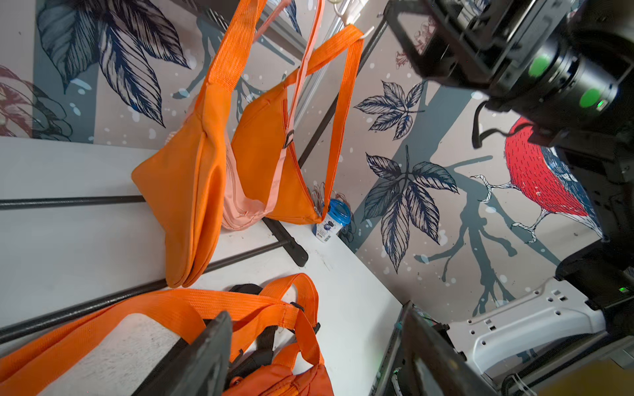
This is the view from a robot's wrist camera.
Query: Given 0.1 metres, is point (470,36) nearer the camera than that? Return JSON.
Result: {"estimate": false}
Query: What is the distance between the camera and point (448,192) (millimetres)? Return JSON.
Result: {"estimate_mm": 618}
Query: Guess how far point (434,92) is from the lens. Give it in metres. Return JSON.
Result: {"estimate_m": 0.615}
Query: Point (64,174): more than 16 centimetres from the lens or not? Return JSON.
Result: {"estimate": true}
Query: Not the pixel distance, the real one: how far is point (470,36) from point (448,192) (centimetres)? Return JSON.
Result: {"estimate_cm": 54.3}
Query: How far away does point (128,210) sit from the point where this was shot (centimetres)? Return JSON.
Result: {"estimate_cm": 41.1}
